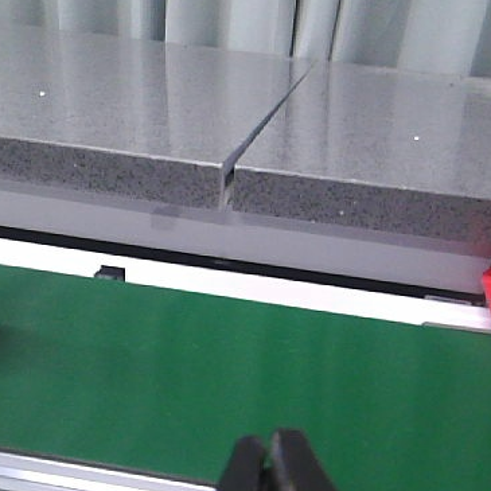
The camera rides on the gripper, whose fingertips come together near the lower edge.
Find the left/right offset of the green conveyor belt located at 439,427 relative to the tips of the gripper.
74 millimetres to the right

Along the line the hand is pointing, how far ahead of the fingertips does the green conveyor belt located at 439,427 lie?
161 millimetres

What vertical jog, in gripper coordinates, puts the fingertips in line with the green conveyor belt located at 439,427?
84 millimetres down

